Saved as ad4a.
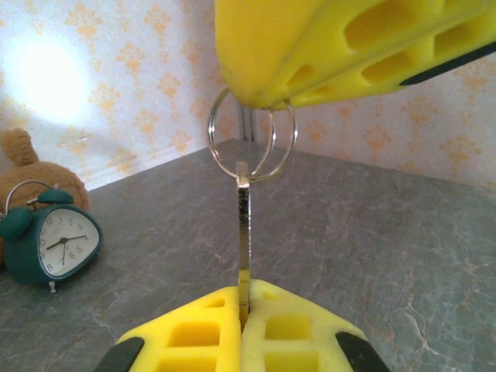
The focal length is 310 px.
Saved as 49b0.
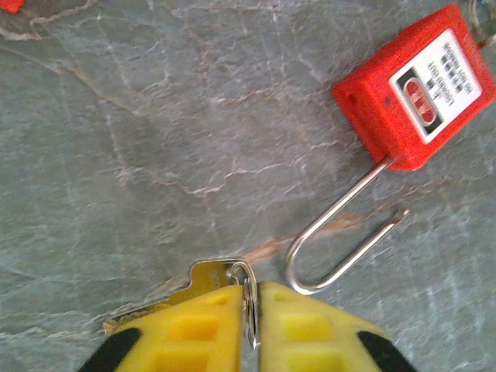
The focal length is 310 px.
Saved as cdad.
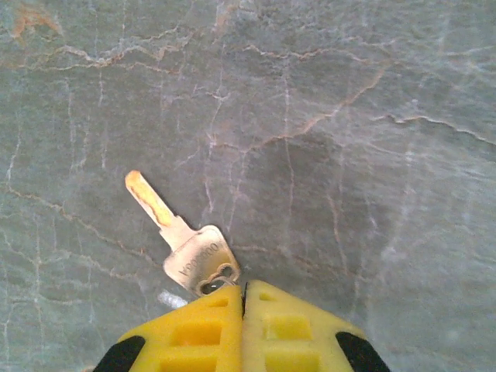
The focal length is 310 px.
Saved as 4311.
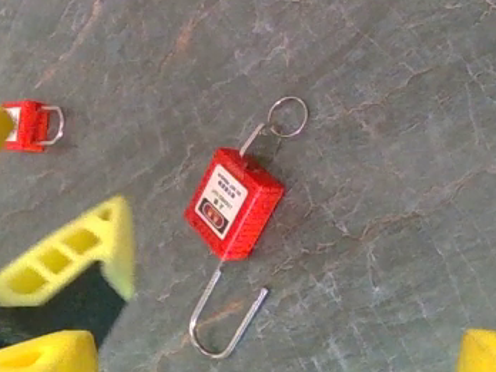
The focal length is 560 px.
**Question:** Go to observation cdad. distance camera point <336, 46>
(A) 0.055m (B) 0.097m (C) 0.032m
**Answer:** B

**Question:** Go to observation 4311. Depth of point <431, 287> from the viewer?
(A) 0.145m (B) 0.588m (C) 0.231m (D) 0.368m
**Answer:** C

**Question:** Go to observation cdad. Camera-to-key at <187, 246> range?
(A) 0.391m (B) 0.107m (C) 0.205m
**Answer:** B

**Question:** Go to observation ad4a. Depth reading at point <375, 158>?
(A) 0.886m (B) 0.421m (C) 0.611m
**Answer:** C

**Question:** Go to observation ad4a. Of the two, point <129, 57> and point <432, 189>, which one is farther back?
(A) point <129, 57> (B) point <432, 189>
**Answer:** A

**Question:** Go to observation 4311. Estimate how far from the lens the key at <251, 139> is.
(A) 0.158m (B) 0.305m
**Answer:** B

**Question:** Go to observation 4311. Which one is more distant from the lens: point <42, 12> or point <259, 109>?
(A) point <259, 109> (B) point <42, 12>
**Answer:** B

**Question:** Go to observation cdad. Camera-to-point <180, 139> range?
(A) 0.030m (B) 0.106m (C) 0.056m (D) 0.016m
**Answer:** B

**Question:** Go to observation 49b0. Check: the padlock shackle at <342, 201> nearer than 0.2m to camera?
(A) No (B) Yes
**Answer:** B

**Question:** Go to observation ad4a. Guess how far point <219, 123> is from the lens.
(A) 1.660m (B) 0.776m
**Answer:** B

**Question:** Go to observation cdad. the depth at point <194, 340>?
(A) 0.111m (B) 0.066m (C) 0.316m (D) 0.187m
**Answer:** B

